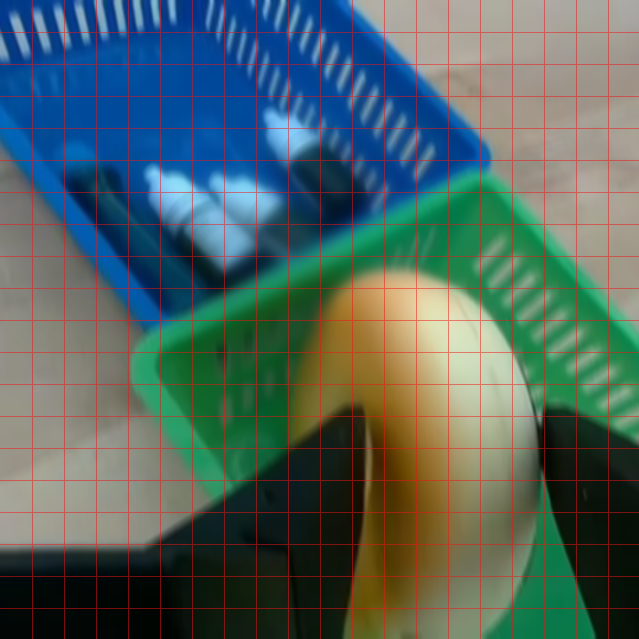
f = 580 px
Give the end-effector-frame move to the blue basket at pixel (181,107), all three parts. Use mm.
92 mm left, 59 mm up and 133 mm forward.
